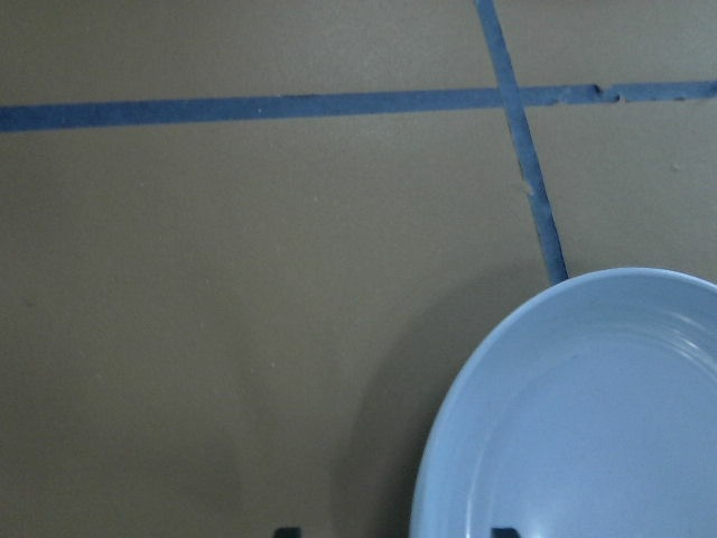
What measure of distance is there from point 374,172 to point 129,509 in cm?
14.8

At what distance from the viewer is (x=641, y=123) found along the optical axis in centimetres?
25.2

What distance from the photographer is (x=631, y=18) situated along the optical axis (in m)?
0.27

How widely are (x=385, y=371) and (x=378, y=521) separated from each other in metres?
0.05

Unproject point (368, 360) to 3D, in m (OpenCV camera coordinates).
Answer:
(0.003, 0.033, 0.193)

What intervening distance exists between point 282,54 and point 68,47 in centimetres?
8.1

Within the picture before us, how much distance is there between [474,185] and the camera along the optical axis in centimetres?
22.2

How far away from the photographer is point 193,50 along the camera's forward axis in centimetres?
20.7

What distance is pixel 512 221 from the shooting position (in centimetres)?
22.2

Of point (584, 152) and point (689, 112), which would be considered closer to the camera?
point (584, 152)

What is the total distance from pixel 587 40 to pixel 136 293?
0.779ft

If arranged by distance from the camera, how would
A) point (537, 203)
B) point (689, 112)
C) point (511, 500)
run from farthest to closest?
1. point (689, 112)
2. point (537, 203)
3. point (511, 500)

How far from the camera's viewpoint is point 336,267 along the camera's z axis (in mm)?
199

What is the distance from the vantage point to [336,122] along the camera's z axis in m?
0.21

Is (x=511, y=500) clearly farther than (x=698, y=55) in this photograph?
No

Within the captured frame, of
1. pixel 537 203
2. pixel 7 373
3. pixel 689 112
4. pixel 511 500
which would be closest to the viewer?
pixel 7 373

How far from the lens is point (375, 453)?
186 mm

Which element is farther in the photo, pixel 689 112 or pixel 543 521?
pixel 689 112

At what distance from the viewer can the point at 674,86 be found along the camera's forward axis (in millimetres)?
263

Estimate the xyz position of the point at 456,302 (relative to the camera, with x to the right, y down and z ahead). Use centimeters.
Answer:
(3.9, 1.2, 20.7)

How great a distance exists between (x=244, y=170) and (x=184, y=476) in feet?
0.36

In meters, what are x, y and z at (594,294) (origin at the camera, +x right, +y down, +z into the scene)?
(0.090, 0.008, 0.200)

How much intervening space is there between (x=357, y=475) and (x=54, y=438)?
0.10 metres
